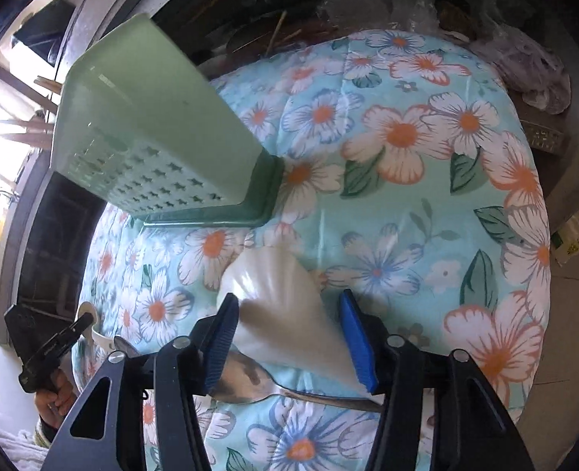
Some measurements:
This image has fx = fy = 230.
> How much farther off is the spot at pixel (x=281, y=154) than the white shell-shaped scoop at (x=286, y=309)? Give it in cm.
6.1 centimetres behind.
> Which of the spot at pixel (x=217, y=260) and the spot at pixel (x=148, y=94) is at the greater distance from the camera?
The spot at pixel (x=217, y=260) sits farther back.
> So how far away from us is the spot at pixel (x=209, y=226) in this picture? Give it in cm.
16.2 centimetres, roughly.
> How far does the spot at pixel (x=331, y=189) lie from the point of view of this shot? Give it in cm.
About 12.9 centimetres from the camera.
> Check whether the spot at pixel (x=320, y=180) lies at a greater depth than the spot at pixel (x=260, y=67).
no
